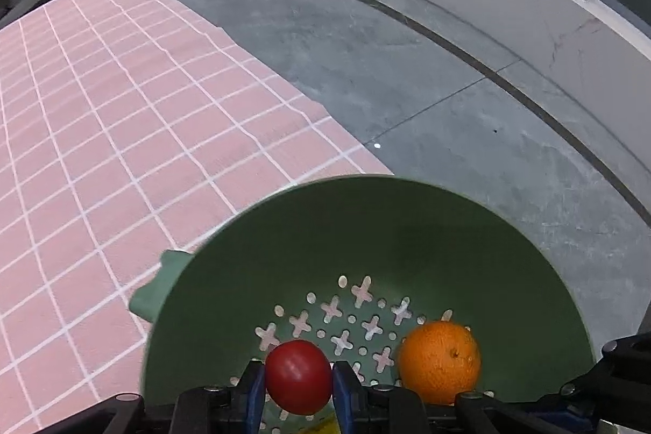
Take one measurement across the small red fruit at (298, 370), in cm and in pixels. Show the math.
True size ≈ 2.9 cm
Opposite edges: (298, 340), (298, 414)
Size in pixels = 414 − 340 = 74 px
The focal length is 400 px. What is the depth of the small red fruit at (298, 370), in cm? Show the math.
Distance = focal length × true size ÷ size in pixels = 400 × 2.9 ÷ 74 = 15.7 cm
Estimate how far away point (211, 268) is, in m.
0.173
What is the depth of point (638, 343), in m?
0.120
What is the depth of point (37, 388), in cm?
21.2
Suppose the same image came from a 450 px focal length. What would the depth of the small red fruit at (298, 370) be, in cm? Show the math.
Distance = focal length × true size ÷ size in pixels = 450 × 2.9 ÷ 74 = 17.6 cm
